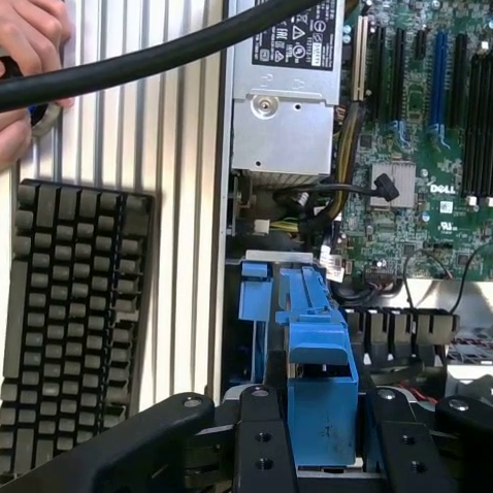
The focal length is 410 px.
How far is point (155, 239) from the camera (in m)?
0.416
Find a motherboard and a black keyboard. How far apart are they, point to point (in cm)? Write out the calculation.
Motherboard: at (486, 94), depth ≈ 40.8 cm
Black keyboard: at (80, 249), depth ≈ 38.1 cm
Gap across the image ≈ 42.7 cm
Depth gap = 40.8 − 38.1 = 2.7 cm
Total distance = √(gap across the image² + depth gap²) = √(42.7² + 2.7²) = 42.8 cm
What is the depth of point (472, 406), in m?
0.102
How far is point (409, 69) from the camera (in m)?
0.405
